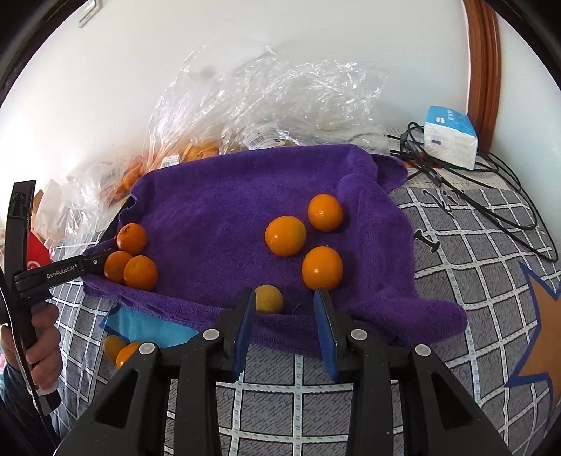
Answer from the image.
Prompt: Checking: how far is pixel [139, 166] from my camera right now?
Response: About 36.5 cm

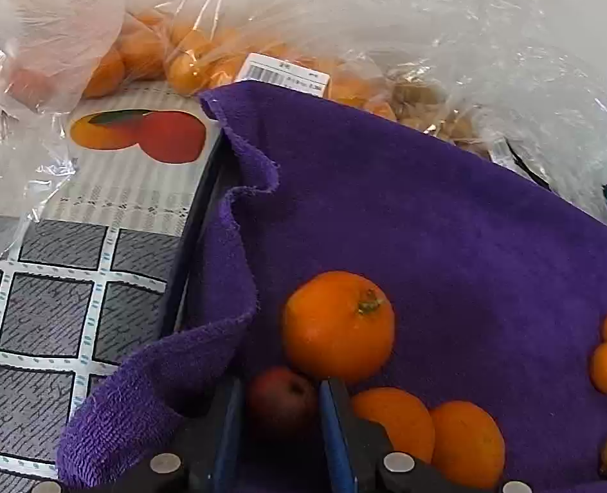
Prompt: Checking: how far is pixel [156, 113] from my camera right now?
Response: About 23.1 cm

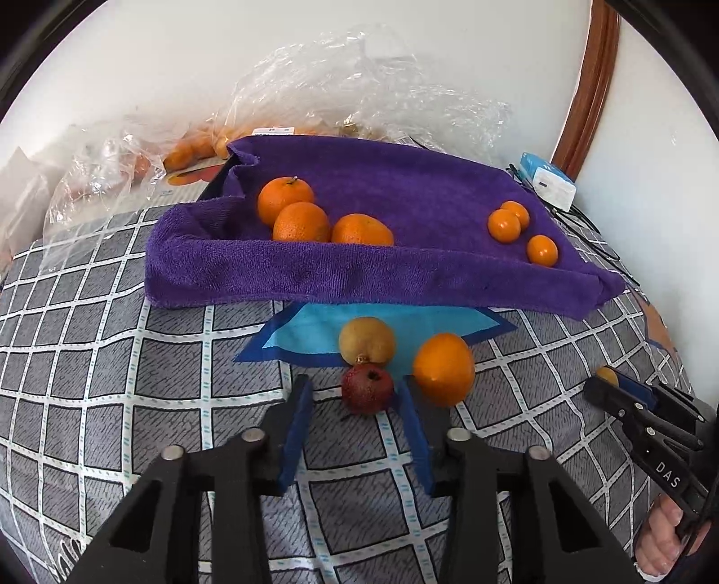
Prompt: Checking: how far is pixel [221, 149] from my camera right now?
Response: About 27.9 cm

